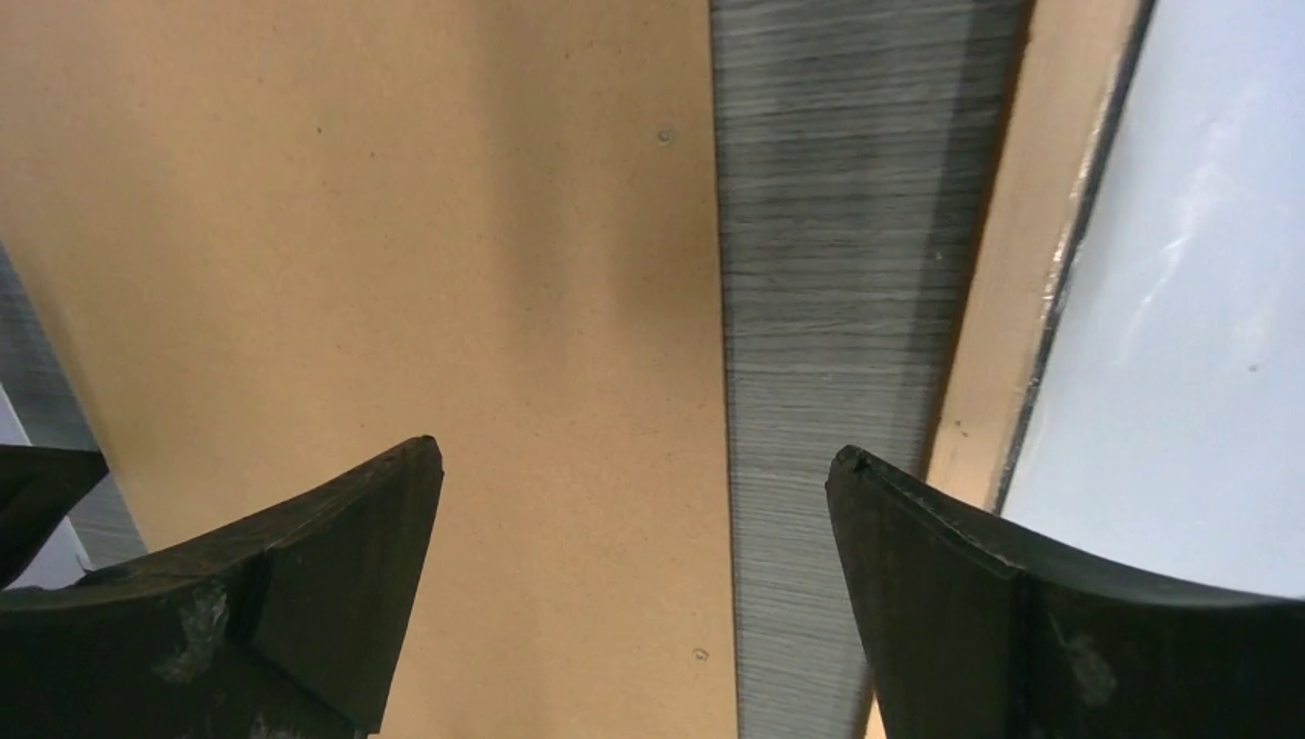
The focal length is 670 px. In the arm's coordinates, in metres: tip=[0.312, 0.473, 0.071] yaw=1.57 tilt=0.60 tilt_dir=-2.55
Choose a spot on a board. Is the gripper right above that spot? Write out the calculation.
Board: at (385, 231)
Where the gripper would land: (697, 377)
Error right in the picture ≈ -0.103 m
Error up in the picture ≈ 0.037 m
Picture right, in the arm's axes = (cos(yaw), sin(yaw)) = (cos(1.57), sin(1.57)) = (0.001, 1.000)
Picture up, in the arm's axes = (-sin(yaw), cos(yaw)) = (-1.000, 0.001)
Move = error right × picture right + error up × picture up = -0.103 × (0.001, 1.000) + 0.037 × (-1.000, 0.001) = (-0.037, -0.103) m
New position = tip + move = (0.312, 0.473) + (-0.037, -0.103) = (0.275, 0.370) m
Distance to move = √((-0.037)² + (-0.103)²) = 0.109 m
Lined up (within 0.02 m)? 0.109 ≥ 0.02, so no
